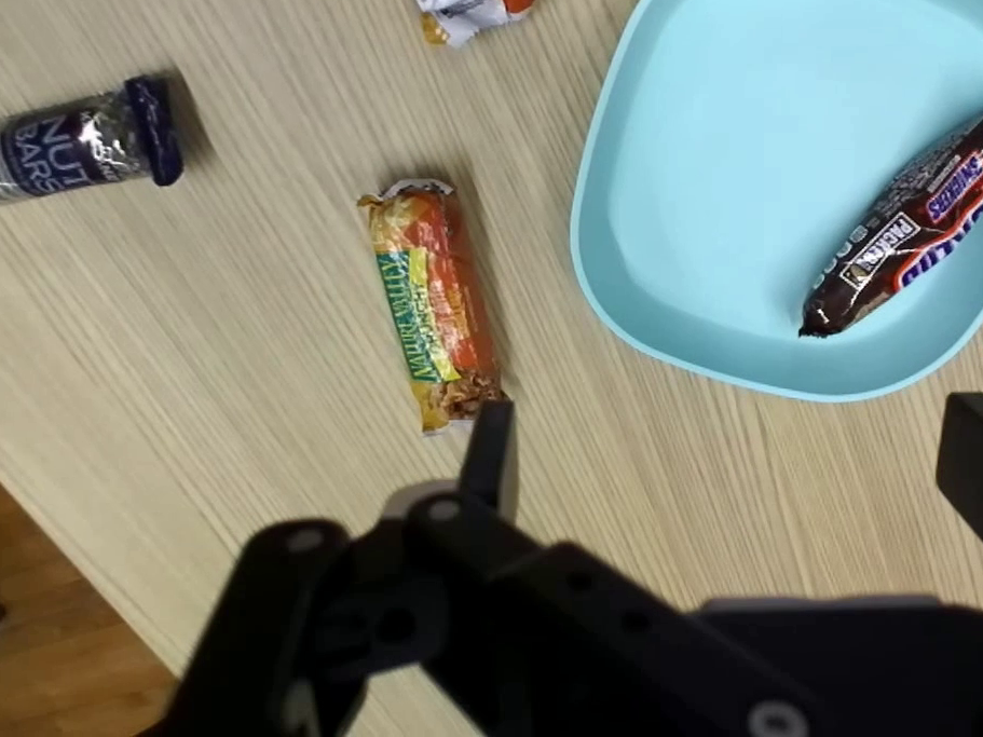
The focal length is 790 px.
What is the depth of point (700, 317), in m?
0.373
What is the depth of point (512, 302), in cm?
38.0
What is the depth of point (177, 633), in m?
0.492
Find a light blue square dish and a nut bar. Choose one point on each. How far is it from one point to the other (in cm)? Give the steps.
Light blue square dish: pixel (802, 66), depth ~ 32.3 cm
Nut bar: pixel (926, 209), depth ~ 32.3 cm
Difference across the image ~ 7.8 cm
Depth difference = 32.3 - 32.3 = 0.0 cm
Distance = sqrt(difference across the image**2 + depth difference**2) = sqrt(7.8**2 + 0.0**2) = 7.8 cm
